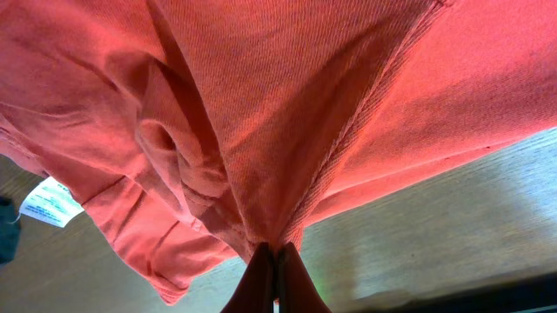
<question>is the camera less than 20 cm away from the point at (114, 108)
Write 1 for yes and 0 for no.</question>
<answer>1</answer>
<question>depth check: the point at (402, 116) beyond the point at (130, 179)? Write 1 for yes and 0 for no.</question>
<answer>0</answer>
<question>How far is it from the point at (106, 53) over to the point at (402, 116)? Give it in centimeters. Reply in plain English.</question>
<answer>The point at (106, 53) and the point at (402, 116) are 14.2 cm apart.</answer>
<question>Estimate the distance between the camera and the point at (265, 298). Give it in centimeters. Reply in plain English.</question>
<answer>The estimated depth of the point at (265, 298) from the camera is 6.1 cm.</answer>
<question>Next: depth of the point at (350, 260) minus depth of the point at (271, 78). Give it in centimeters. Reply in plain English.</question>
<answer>The additional distance from the camera to the point at (350, 260), beyond the point at (271, 78), is 12.2 cm.</answer>
